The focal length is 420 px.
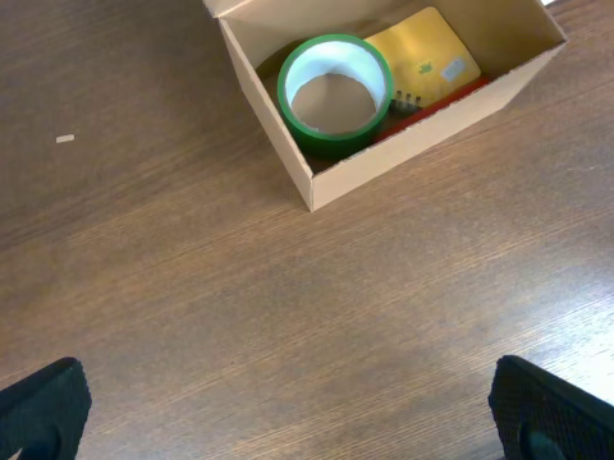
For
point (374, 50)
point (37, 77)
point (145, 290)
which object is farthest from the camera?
point (37, 77)

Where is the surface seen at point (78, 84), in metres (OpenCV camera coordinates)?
(-0.217, -0.138, 0.386)

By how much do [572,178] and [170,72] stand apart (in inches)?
14.57

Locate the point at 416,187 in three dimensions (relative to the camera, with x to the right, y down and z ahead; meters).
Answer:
(0.094, -0.037, 0.361)

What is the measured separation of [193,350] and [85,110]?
0.802 feet

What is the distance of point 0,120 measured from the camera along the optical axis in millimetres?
383

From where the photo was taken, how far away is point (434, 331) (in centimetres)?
34.2

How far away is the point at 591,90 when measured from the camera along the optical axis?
0.369 meters

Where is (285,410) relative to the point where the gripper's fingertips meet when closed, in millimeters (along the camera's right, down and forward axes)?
(-14, 113, 240)

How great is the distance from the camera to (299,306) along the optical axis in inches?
13.70

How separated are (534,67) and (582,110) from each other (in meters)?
0.126

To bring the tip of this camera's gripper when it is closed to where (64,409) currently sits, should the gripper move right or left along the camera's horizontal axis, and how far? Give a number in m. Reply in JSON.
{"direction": "left", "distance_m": 0.047}

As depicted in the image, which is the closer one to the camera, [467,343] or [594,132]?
[467,343]

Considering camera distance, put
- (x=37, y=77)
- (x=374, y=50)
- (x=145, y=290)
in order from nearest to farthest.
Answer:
(x=374, y=50) → (x=145, y=290) → (x=37, y=77)

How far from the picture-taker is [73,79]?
0.387 meters

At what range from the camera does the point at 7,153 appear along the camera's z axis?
1.237 feet

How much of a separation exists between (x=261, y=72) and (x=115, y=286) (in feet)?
0.761

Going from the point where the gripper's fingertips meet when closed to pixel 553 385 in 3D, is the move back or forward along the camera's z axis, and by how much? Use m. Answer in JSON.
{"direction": "back", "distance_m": 0.017}

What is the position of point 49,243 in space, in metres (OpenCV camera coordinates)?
(-0.230, 0.012, 0.362)

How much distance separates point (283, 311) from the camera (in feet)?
1.141

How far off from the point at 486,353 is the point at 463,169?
15.4cm

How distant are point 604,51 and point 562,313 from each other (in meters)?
0.237

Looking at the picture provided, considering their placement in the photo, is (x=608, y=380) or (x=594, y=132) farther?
(x=594, y=132)

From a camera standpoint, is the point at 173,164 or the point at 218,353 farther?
the point at 173,164

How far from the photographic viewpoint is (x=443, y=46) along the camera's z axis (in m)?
0.365

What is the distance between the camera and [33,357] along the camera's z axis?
0.347 m

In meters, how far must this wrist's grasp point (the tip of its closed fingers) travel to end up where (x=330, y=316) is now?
0.255
